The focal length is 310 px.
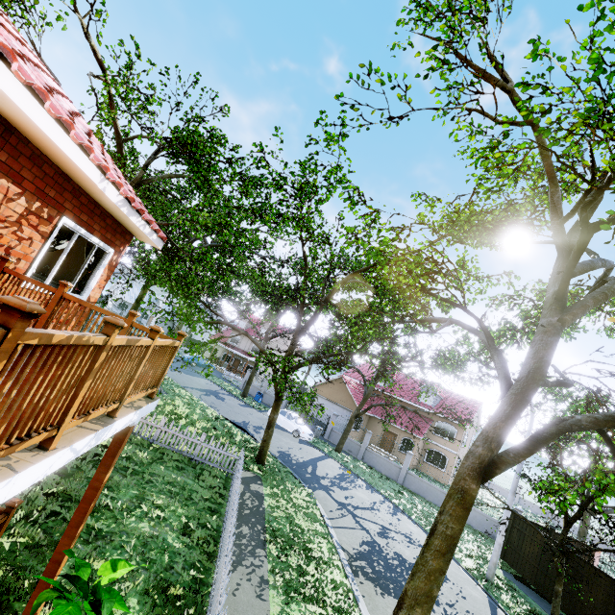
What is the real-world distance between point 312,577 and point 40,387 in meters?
10.1

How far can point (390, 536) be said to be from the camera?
13.9 metres

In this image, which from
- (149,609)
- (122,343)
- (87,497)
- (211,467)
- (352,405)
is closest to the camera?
(122,343)

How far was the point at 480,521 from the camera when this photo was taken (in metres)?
20.8

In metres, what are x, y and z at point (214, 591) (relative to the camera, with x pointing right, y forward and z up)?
(-1.91, 6.32, -5.84)

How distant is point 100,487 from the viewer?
14.2 ft

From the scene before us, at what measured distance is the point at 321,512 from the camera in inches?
520

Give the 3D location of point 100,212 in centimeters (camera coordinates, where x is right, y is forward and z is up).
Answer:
(-428, 636, 196)

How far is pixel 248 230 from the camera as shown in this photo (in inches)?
434

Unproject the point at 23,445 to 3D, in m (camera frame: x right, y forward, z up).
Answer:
(-1.88, 2.04, -0.91)

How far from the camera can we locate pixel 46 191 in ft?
16.1

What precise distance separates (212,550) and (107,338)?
319 inches

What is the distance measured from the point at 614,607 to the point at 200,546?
16.2 m

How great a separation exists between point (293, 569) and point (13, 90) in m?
11.4

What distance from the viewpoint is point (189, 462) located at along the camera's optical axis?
480 inches

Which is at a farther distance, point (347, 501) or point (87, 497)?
point (347, 501)

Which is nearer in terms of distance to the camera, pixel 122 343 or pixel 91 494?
pixel 122 343

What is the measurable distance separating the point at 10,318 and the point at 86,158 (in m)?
4.22

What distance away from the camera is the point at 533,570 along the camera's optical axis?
15031 mm

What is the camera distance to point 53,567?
4137 mm

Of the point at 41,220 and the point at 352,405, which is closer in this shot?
the point at 41,220

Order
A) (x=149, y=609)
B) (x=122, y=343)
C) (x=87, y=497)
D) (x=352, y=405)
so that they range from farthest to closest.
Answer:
1. (x=352, y=405)
2. (x=149, y=609)
3. (x=87, y=497)
4. (x=122, y=343)

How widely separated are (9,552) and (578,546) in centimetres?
2562
